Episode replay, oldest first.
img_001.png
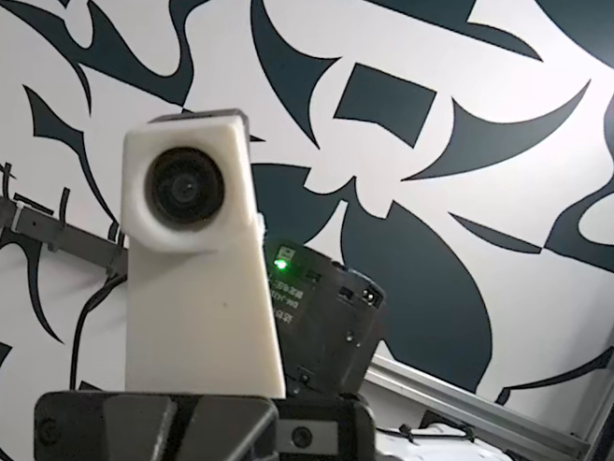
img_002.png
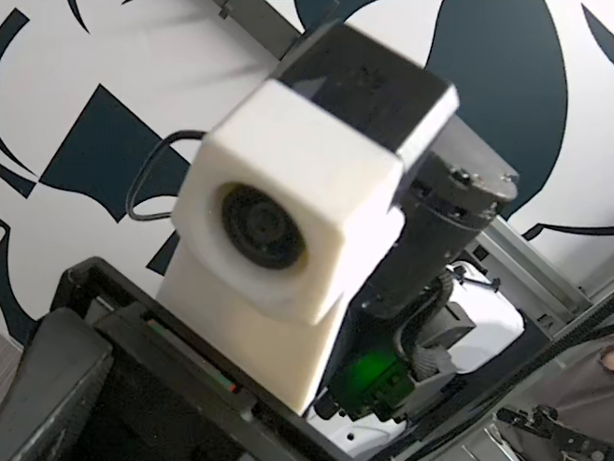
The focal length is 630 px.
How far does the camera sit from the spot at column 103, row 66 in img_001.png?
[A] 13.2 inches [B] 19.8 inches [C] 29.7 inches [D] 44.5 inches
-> C
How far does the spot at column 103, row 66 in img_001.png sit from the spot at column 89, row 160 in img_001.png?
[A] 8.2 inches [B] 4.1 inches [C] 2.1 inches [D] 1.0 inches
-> B
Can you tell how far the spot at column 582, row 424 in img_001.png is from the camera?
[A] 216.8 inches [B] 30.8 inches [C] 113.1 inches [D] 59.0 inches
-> B
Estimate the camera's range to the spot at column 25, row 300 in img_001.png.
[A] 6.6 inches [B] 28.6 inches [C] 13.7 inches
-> B
